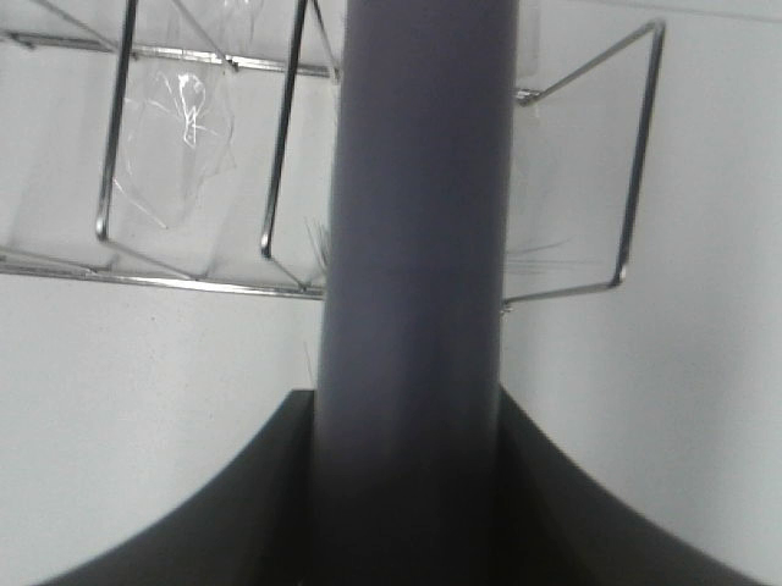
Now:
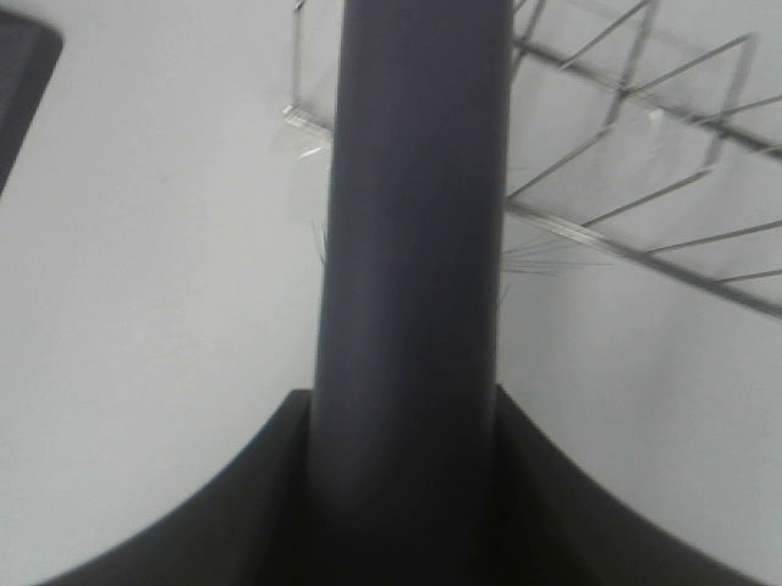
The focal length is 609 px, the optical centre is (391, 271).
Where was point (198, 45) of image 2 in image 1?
out of view
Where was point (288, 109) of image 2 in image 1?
out of view
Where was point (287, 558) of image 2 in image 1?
on the gripper
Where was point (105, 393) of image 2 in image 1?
out of view
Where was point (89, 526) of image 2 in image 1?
out of view
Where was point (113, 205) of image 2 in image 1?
out of view
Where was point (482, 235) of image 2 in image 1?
moved
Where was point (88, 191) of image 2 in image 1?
out of view
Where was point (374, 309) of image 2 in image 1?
moved
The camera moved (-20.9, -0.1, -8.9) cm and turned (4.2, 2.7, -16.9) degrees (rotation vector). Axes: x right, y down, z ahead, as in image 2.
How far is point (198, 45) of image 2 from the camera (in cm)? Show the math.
Same point in image 1: out of view, so can't triangulate
Depth by eye ≈ 29.5 cm
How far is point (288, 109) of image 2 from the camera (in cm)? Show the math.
Same point in image 1: out of view, so can't triangulate
Depth by eye ≈ 29.8 cm
